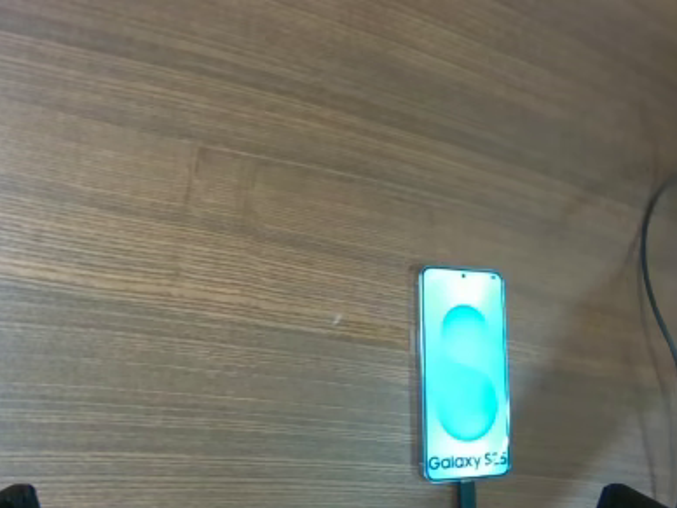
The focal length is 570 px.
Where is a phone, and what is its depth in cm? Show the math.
Position in the image: (463, 294)
Edge pixels: (461, 270), (467, 479)
Size in the image = sqrt((467 - 461)^2 + (479 - 270)^2) = 209 px
Physical size ≈ 14.4 cm
Depth = focal length * physical size / size in the image = 570 * 14.4 / 209 = 39.3 cm
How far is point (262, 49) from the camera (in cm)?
37.2
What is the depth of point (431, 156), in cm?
41.4
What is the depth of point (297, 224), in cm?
36.7
